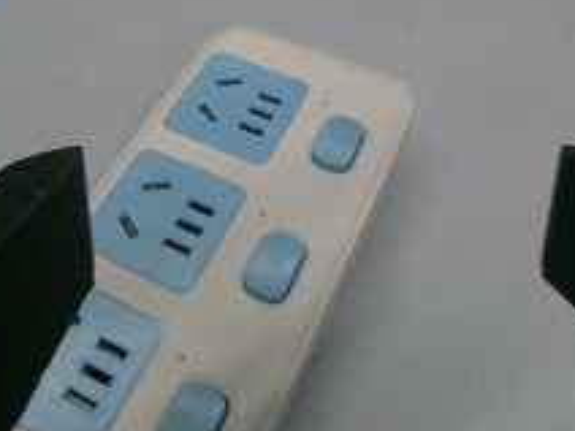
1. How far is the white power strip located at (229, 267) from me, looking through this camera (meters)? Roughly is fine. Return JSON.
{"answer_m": 0.15}
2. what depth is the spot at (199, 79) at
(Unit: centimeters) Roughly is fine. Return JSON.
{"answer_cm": 18}
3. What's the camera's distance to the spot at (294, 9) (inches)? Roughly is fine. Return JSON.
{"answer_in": 9}
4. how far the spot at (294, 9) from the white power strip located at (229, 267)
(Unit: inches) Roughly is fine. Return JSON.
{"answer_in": 5}
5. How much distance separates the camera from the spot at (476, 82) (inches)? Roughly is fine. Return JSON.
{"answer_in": 9}
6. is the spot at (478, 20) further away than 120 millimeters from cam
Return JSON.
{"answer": true}
